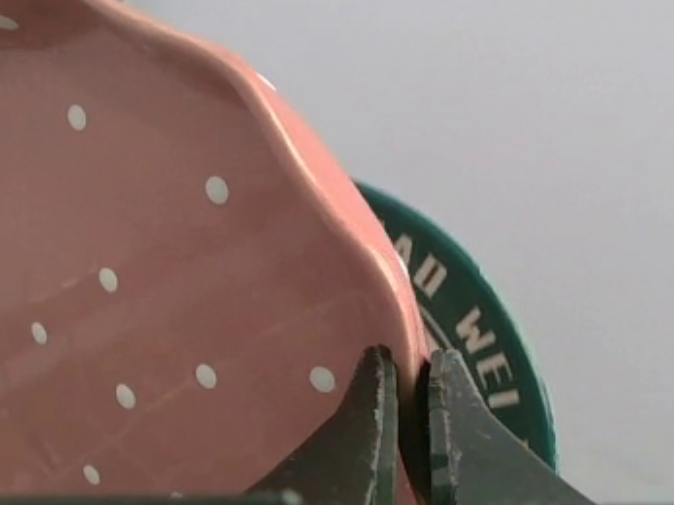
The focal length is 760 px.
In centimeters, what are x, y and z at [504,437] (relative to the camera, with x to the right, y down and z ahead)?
(2.2, 2.4, 9.7)

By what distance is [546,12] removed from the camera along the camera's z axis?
0.491 m

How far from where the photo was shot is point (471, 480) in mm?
82

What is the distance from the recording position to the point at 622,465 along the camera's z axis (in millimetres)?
505

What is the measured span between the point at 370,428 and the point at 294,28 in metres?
0.495

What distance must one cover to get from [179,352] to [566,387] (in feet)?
1.296

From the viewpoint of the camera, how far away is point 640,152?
18.89 inches

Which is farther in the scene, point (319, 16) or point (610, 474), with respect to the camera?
point (319, 16)

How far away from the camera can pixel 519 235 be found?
0.516 m

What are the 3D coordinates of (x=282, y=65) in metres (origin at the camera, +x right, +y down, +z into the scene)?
(-0.038, -0.136, 0.565)

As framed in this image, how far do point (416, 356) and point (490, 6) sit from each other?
0.423 metres

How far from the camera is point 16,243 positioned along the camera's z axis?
19.9 cm

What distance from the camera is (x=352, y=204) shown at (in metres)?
0.142

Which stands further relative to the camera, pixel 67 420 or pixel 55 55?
pixel 67 420

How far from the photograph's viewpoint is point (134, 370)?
187 millimetres

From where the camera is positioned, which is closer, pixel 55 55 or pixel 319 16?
pixel 55 55

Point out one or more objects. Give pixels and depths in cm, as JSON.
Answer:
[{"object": "upright pink white-dotted scalloped plate", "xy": [82, 249], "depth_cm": 18.8}]

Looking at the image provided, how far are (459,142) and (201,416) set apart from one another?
0.381 meters
